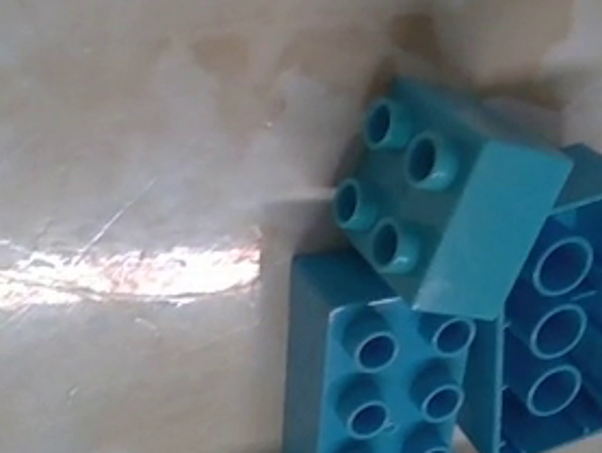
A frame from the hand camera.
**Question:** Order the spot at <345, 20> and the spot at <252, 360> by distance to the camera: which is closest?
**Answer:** the spot at <345, 20>

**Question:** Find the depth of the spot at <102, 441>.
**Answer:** 17.4 cm

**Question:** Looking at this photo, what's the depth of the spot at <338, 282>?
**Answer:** 16.2 cm

